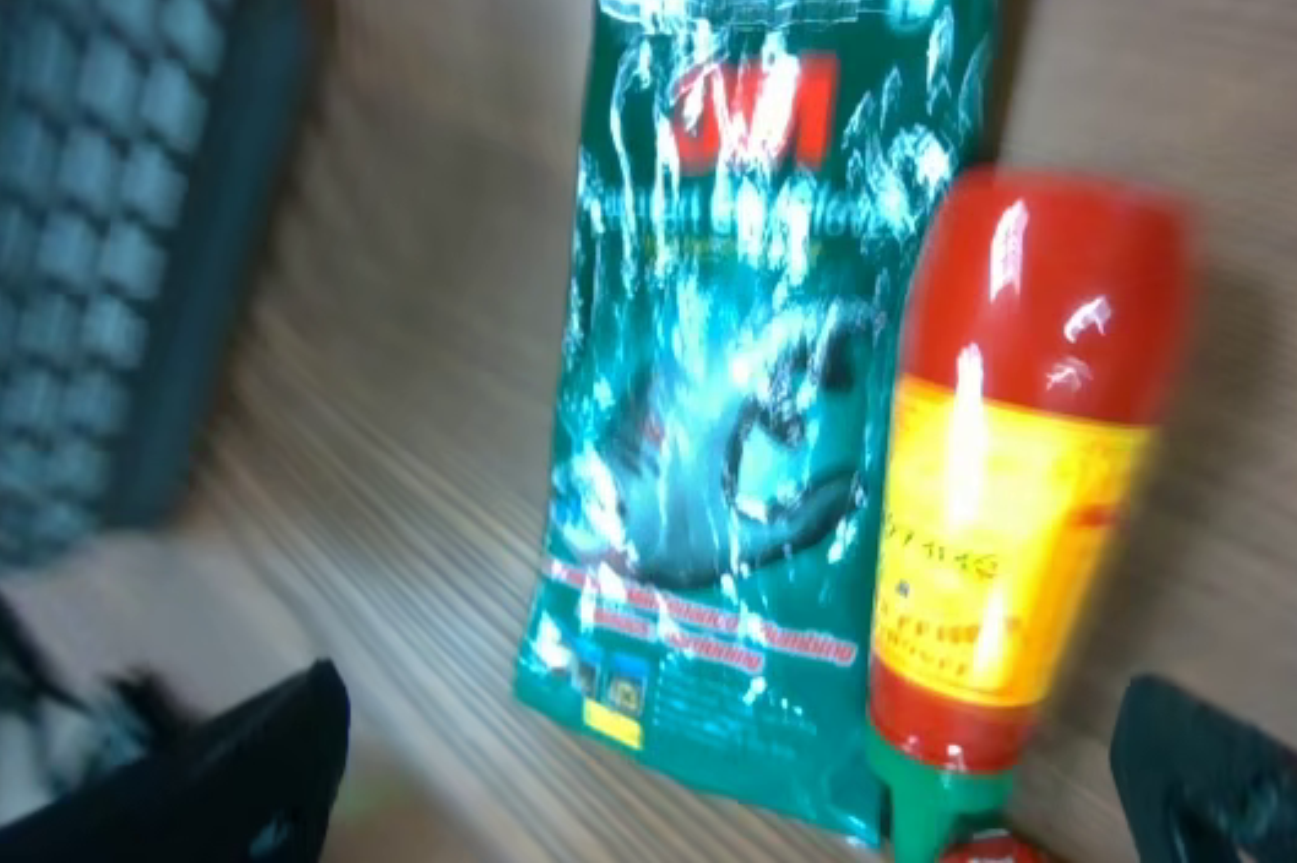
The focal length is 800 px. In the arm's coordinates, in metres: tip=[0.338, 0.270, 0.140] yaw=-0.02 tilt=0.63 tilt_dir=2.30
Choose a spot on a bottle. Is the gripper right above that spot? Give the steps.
Bottle: at (1050, 285)
Where the gripper would land: (930, 575)
Error right in the image ≈ 0.028 m
Error up in the image ≈ 0.065 m
Image right, in the arm's axes = (cos(yaw), sin(yaw)) = (cos(-0.02), sin(-0.02)) = (1.000, -0.020)
Image up, in the arm's axes = (-sin(yaw), cos(yaw)) = (0.020, 1.000)
Move = error right × image right + error up × image up = 0.028 × (1.000, -0.020) + 0.065 × (0.020, 1.000) = (0.029, 0.064) m
Target = tip + move = (0.338, 0.270) + (0.029, 0.064) = (0.367, 0.334) m
Distance to move = √(0.029² + 0.064²) = 0.070 m
Lined up (within 0.02 m)? 0.070 ≥ 0.02, so no
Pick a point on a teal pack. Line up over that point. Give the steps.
Teal pack: at (790, 94)
Where the gripper would land: (930, 575)
Error right in the image ≈ -0.050 m
Error up in the image ≈ 0.138 m
Image right, in the arm's axes = (cos(yaw), sin(yaw)) = (cos(-0.02), sin(-0.02)) = (1.000, -0.020)
Image up, in the arm's axes = (-sin(yaw), cos(yaw)) = (0.020, 1.000)
Move = error right × image right + error up × image up = -0.050 × (1.000, -0.020) + 0.138 × (0.020, 1.000) = (-0.047, 0.139) m
Target = tip + move = (0.338, 0.270) + (-0.047, 0.139) = (0.291, 0.409) m
Distance to move = √((-0.047)² + 0.139²) = 0.147 m
Already lined up (within 0.02 m)? 0.147 ≥ 0.02, so no
